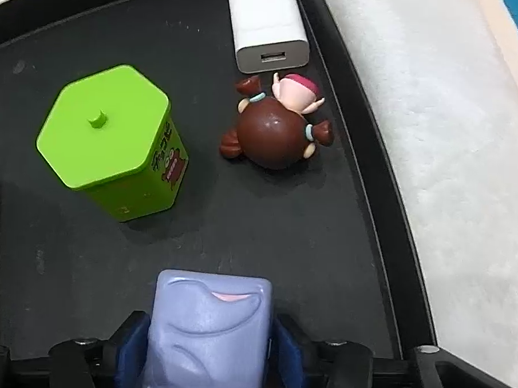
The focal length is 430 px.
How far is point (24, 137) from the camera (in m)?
0.22
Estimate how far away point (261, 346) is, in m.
0.12
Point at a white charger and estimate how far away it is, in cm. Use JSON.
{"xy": [267, 26], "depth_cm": 19.3}
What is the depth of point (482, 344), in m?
0.14
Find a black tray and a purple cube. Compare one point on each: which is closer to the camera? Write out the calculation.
Black tray: pixel (57, 272), depth ≈ 19.1 cm
Purple cube: pixel (210, 321), depth ≈ 11.9 cm
Compare the depths: 11.9 < 19.1
Answer: purple cube
